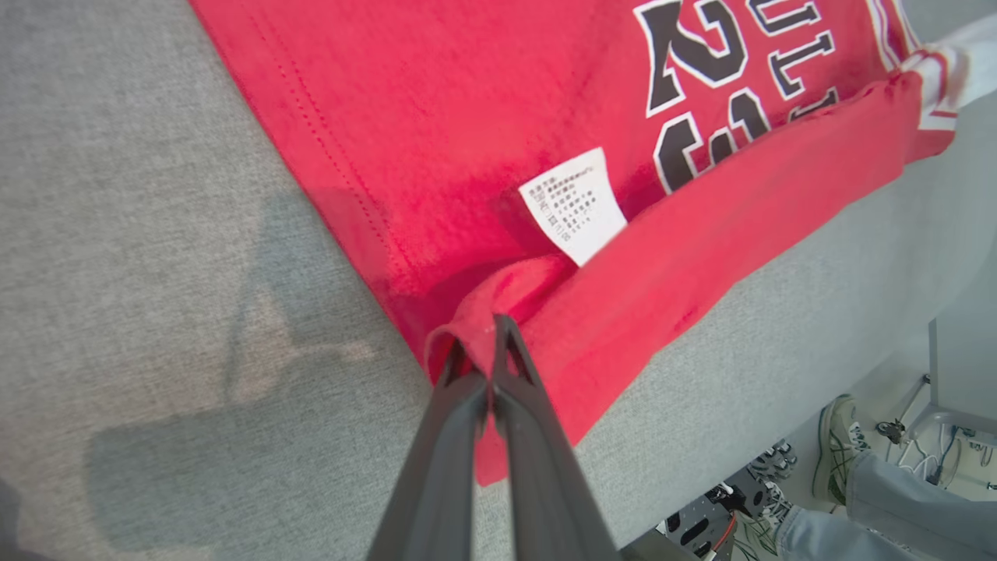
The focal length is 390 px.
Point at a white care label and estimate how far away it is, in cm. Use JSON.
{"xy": [573, 202], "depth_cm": 13.0}
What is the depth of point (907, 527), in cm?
70.5
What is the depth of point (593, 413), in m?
0.17
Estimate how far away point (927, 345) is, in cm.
110.9
